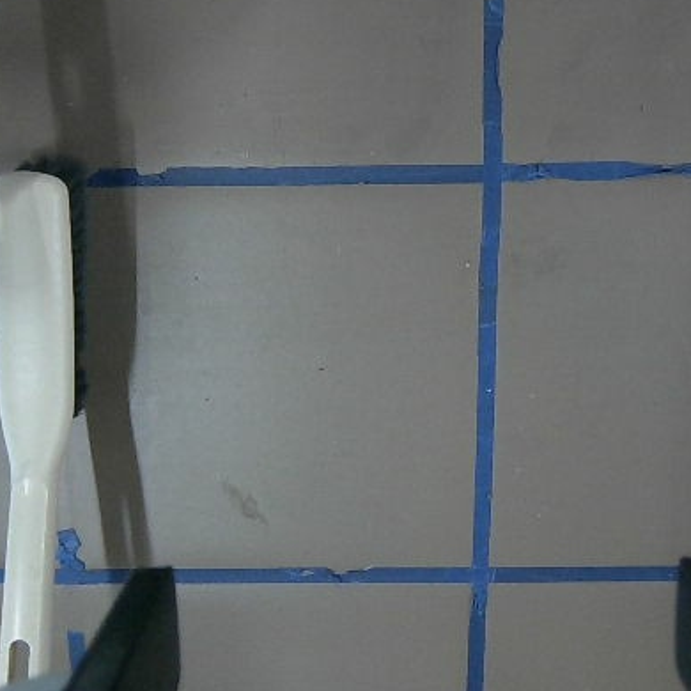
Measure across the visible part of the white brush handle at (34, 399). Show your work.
Actual size ≈ 24.8 cm
Edges: (29, 172), (40, 673)
Apparent size = sqrt((40 - 29)^2 + (673 - 172)^2) = 501 px
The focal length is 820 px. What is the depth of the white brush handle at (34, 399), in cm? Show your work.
Distance from the camera = focal length * actual size / apparent size = 820 * 24.8 / 501 = 40.6 cm
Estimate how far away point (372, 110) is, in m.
0.433
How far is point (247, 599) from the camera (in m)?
0.497
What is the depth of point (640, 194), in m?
0.441
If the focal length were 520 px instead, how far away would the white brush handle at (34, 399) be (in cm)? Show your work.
Distance from the camera = focal length * actual size / apparent size = 520 * 24.8 / 501 = 25.7 cm
